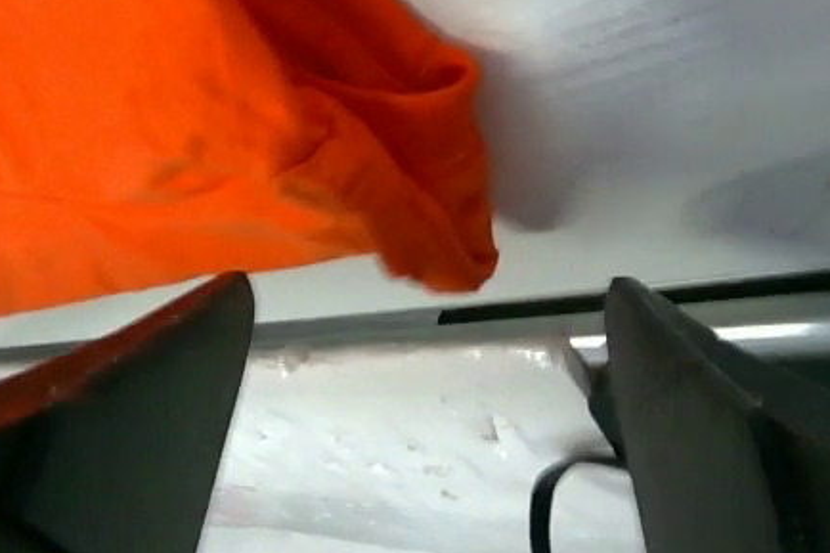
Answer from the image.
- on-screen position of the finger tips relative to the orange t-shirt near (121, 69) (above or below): below
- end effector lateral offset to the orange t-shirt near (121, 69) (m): left by 0.07
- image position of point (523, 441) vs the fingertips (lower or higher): lower
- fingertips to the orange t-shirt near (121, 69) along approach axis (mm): 56
